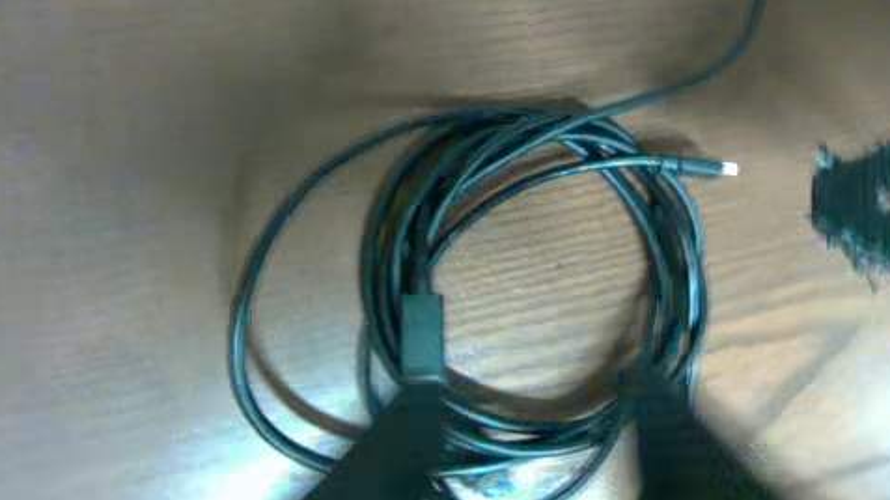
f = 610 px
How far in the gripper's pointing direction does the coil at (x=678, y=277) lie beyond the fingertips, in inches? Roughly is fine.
6 inches
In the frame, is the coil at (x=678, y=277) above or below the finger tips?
above
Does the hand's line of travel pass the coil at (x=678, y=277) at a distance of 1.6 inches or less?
no
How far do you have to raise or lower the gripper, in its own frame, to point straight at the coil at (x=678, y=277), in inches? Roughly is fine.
3 inches down
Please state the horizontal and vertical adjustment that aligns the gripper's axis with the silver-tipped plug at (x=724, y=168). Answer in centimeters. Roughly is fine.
9 centimeters to the right / 4 centimeters down
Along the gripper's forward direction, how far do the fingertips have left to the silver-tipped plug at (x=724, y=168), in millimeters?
176 millimeters
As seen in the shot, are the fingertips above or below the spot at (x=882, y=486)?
above
